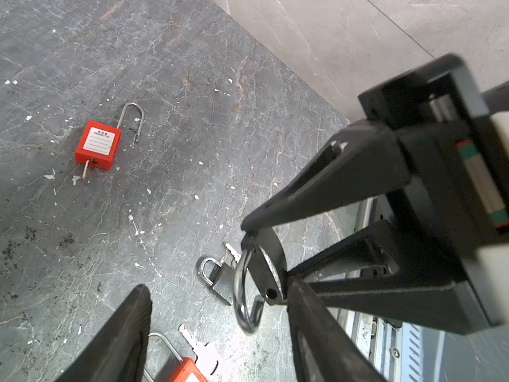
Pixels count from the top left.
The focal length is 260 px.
1. The red padlock at pixel (96, 149) left or right of gripper?
left
2. Which is it in the photo: is the red padlock at pixel (96, 149) to the left or to the right of the small black padlock at pixel (222, 285)?
left
3. Compared with the red padlock at pixel (96, 149), is the key at pixel (209, 359) on the right or the left in the picture?
right
4. vertically in the picture, does the red padlock at pixel (96, 149) go down or up to reach the small black padlock at pixel (222, 285)?
down
5. Take the key at pixel (209, 359) as the reference point: in the frame, is the small black padlock at pixel (222, 285) up or down from it?
up
